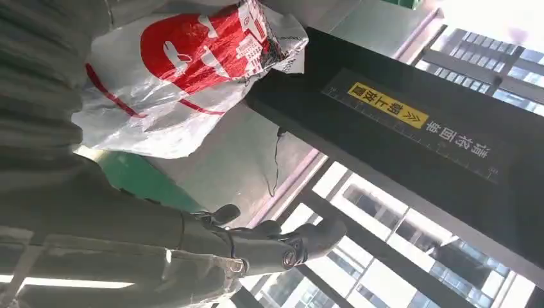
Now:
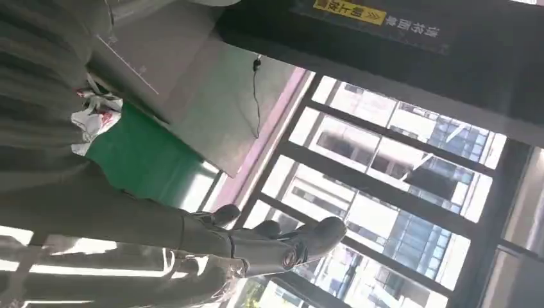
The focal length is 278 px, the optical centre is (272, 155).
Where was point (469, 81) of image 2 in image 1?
[521, 221]
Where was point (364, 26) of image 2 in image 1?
[400, 126]
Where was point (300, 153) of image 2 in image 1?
[320, 205]
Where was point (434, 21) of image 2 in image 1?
[485, 139]
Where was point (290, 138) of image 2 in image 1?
[315, 186]
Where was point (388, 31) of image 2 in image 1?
[427, 137]
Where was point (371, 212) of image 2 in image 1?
[387, 282]
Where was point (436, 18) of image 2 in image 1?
[486, 134]
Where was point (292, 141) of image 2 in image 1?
[315, 191]
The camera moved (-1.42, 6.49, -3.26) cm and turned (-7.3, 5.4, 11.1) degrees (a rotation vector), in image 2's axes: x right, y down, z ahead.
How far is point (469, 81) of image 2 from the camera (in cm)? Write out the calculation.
In image 1: (521, 221)
Lens distortion: small
With the camera's turn undone = (521, 221) rotated by (7.3, -5.4, -11.1) degrees = (479, 139)
Shift in y = 139 − 81 = 58 px
Pixels from centre = 139 − 155 = -16 px
Depth = (focal length × move down − pixels from centre × move ahead) / shift = (278 × 6.49 − (-16) × (-3.26)) / 58 = (1804.22 − 52.16) / 58 = 1752.06 / 58 = 30.2 cm
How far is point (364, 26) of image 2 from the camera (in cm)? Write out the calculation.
In image 1: (400, 126)
Lens distortion: small
With the camera's turn undone = (400, 126) rotated by (7.3, -5.4, -11.1) degrees = (361, 70)
Shift in y = 70 − 26 = 44 px
Pixels from centre = 70 − 155 = -85 px
Depth = (focal length × move down − pixels from centre × move ahead) / shift = (278 × 6.49 − (-85) × (-3.26)) / 44 = (1804.22 − 277.1) / 44 = 1527.12 / 44 = 34.7 cm
